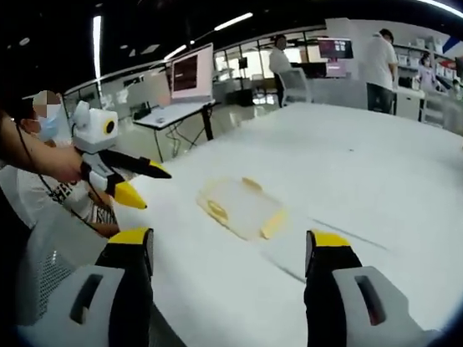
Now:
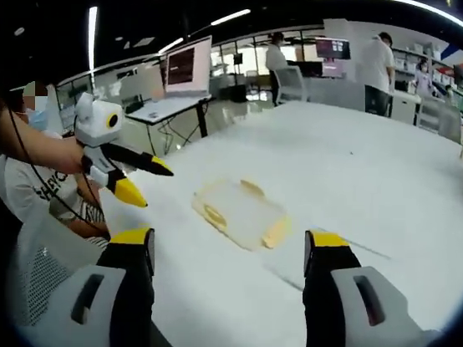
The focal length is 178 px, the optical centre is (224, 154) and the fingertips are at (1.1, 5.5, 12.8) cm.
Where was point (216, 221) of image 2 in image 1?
[219, 214]
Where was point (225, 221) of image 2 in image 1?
[226, 215]
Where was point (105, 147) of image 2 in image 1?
[103, 153]
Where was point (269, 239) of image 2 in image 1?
[266, 230]
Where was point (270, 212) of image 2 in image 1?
[268, 206]
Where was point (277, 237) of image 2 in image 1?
[274, 228]
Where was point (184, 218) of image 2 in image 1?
[188, 215]
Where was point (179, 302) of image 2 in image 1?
[180, 299]
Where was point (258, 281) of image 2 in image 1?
[256, 269]
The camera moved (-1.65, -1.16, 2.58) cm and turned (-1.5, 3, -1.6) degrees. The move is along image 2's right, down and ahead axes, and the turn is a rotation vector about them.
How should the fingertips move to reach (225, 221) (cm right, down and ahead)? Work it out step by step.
Same point in image 1: (226, 215)
Lens distortion: too large to triangulate
Estimated depth ≈ 26.6 cm
Right of the camera ≈ 0.1 cm
Down from the camera ≈ 10.6 cm
Offset = (right, down, depth) - fingertips = (0.1, 10.6, 26.6) - (1.1, 5.5, 12.8) = (-1.0, 5.1, 13.8) cm
Between the fingers? no
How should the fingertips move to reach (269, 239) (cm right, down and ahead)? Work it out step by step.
Same point in image 1: (266, 230)
Lens distortion: too large to triangulate
Estimated depth ≈ 24.7 cm
Right of the camera ≈ 6.9 cm
Down from the camera ≈ 13.2 cm
Offset = (right, down, depth) - fingertips = (6.9, 13.2, 24.7) - (1.1, 5.5, 12.8) = (5.8, 7.7, 11.9) cm
Between the fingers? no
